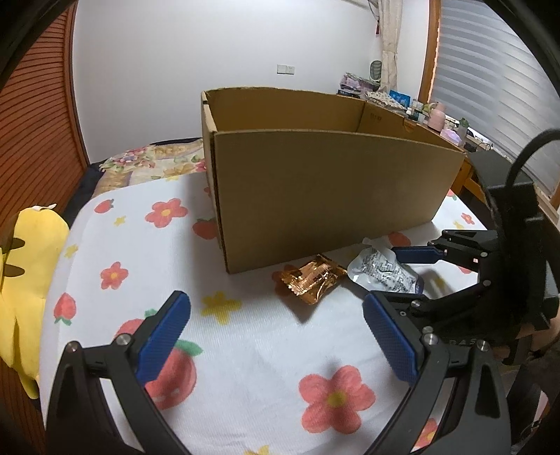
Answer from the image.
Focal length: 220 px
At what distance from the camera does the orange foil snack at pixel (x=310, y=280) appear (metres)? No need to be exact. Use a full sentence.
From the lens, the orange foil snack at pixel (x=310, y=280) is about 0.16 m away.

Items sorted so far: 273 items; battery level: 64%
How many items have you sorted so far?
273 items

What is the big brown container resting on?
A table with a patterned cloth

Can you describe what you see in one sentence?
A large open cardboard box stands on a table with a flower-and-strawberry patterned cloth, with two small shiny packets in front of it, a black gripper at the right and a yellow plush-like item at the left.

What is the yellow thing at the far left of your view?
A plush-like item

